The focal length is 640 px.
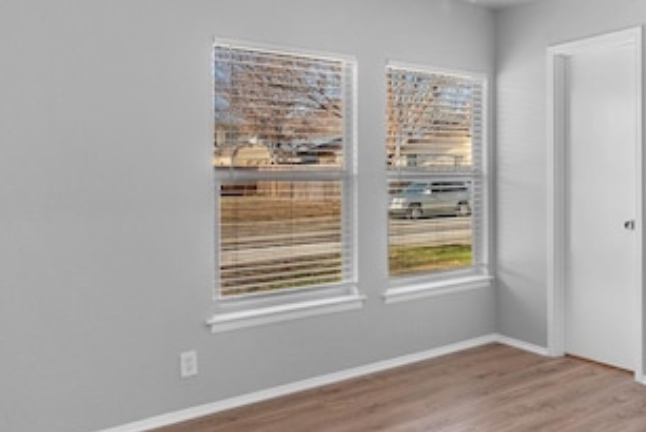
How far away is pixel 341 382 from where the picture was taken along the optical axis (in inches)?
159

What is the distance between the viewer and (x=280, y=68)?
385 centimetres

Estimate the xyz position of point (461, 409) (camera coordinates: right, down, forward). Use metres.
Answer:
(0.76, 1.04, 3.44)

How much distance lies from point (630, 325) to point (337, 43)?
8.43 ft

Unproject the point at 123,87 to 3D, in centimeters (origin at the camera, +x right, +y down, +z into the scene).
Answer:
(-94, -64, 341)

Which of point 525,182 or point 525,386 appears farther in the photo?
point 525,182

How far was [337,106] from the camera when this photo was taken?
4037 millimetres

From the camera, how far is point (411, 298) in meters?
4.32

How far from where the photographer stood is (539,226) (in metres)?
4.33

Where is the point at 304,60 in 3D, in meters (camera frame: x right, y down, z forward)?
(-0.09, -0.94, 3.91)

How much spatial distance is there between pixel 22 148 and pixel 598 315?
3.41m

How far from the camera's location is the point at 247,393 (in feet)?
12.5

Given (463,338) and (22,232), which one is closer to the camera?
(22,232)

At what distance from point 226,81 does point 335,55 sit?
69 cm

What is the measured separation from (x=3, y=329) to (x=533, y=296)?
10.2 ft

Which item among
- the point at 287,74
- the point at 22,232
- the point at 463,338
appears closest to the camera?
the point at 22,232

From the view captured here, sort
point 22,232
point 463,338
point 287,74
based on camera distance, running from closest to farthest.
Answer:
point 22,232, point 287,74, point 463,338

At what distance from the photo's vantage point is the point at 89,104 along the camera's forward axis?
10.9ft

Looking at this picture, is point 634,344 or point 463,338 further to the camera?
point 463,338

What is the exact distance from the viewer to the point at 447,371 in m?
4.08

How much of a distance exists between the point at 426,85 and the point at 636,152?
1.51 metres

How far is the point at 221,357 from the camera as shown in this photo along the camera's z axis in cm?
373

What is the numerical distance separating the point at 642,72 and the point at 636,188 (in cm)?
71
